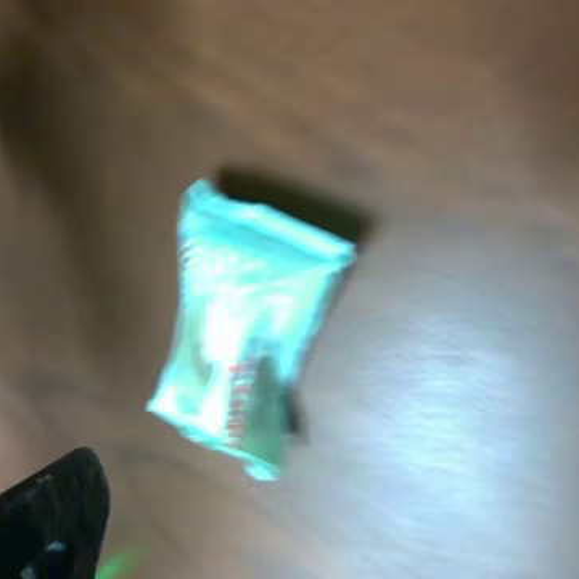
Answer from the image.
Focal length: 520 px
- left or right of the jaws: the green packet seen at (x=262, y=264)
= left
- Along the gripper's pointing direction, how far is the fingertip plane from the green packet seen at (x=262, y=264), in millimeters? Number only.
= 125
